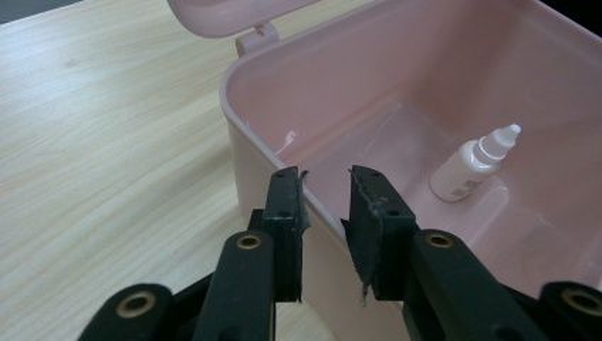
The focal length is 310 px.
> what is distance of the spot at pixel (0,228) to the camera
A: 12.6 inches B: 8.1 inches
B
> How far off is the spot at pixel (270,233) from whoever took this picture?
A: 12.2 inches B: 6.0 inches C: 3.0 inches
C
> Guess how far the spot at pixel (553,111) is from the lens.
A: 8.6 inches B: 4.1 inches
A
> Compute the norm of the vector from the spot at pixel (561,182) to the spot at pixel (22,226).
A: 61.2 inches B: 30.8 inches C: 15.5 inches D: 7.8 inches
C
